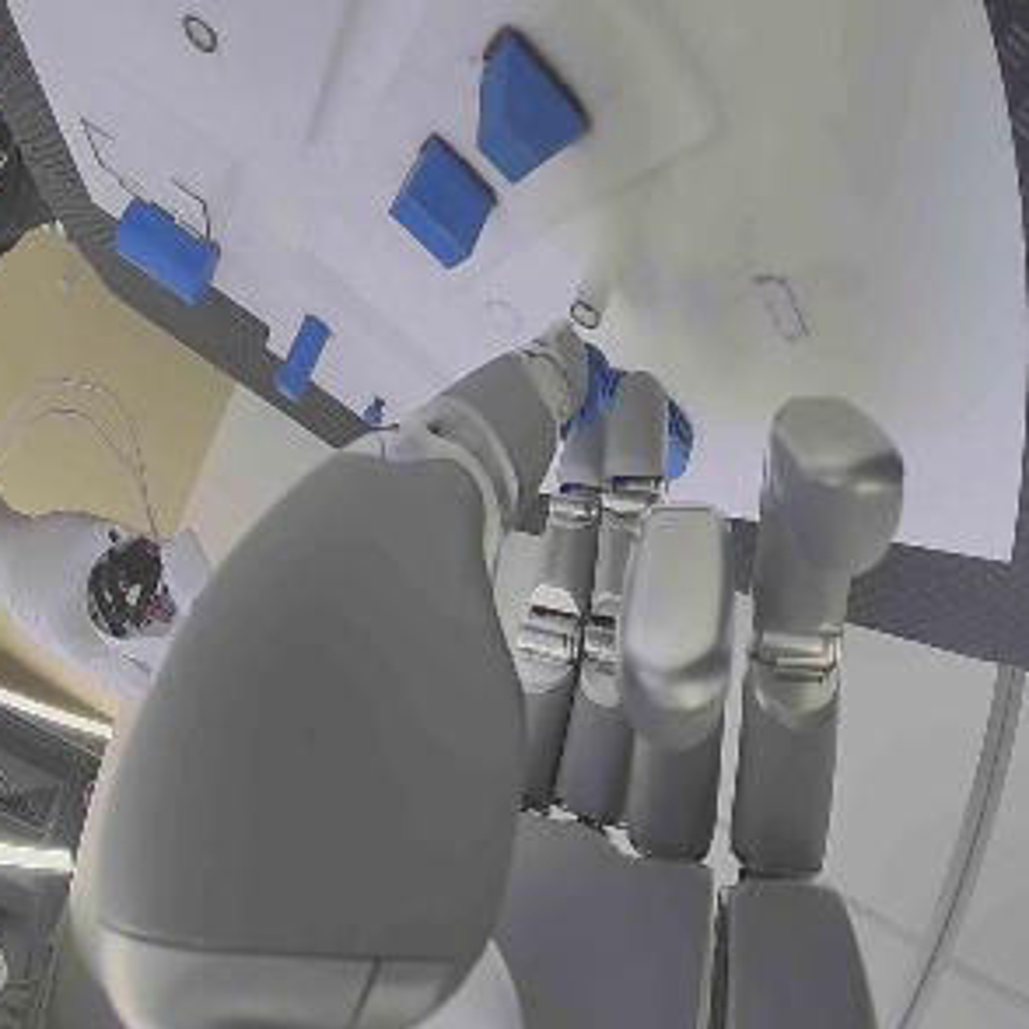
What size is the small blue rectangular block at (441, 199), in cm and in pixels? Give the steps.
Real size: about 2.2 cm
Endpoints: (411, 170), (478, 236)
Apparent size = sqrt((478 - 411)^2 + (236 - 170)^2) = 94 px
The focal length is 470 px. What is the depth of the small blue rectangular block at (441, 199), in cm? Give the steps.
Depth = focal length * real size / apparent size = 470 * 2.2 / 94 = 11.0 cm
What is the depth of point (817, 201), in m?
0.073
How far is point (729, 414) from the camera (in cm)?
15.0
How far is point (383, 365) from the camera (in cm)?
26.5
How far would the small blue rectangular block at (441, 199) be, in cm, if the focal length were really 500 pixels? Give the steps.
Depth = focal length * real size / apparent size = 500 * 2.2 / 94 = 11.7 cm
